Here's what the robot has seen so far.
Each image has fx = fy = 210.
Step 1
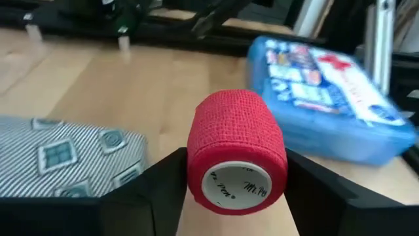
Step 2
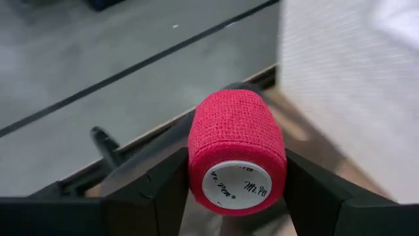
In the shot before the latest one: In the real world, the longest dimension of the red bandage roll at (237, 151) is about 61 millimeters.
